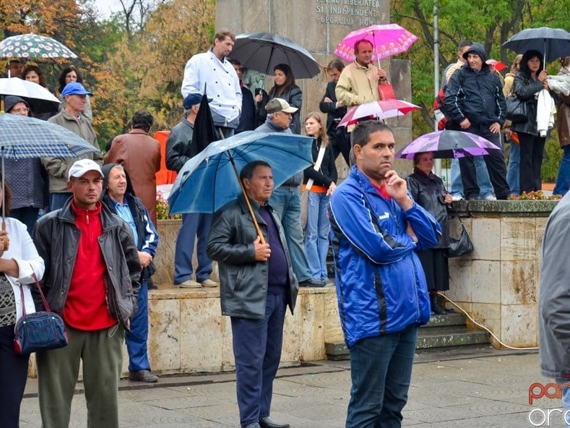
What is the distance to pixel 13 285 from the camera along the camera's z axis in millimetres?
5978

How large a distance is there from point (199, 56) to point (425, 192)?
295cm

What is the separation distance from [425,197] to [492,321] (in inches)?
65.9

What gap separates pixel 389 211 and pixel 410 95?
11.0m

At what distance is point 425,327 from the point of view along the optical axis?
39.5 feet

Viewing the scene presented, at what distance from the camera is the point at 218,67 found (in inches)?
462

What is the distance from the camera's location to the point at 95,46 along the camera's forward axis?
39.0 m

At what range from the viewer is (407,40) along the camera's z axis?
45.7ft

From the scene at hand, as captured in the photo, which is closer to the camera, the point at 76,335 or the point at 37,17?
the point at 76,335

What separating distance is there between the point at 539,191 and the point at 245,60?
392 cm

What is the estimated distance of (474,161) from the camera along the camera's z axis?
13.1 m

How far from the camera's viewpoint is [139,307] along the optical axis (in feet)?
31.3

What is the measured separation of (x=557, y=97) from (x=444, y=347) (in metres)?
4.11

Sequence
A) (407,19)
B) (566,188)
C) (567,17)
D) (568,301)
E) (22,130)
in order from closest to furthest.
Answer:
1. (568,301)
2. (22,130)
3. (566,188)
4. (567,17)
5. (407,19)

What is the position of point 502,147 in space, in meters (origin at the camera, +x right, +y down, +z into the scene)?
(2.95, -0.91, 14.32)

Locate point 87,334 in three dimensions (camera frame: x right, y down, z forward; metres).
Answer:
(-1.16, 0.71, 6.29)

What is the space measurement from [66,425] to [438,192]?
6704 millimetres

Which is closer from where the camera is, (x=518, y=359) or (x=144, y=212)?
(x=144, y=212)

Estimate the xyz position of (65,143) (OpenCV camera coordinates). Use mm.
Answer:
(-1288, -413, 6253)

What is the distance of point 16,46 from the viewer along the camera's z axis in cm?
1262

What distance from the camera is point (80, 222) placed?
6.34 metres

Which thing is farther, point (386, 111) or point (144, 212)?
point (386, 111)

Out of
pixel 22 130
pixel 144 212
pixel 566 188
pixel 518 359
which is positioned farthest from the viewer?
pixel 566 188
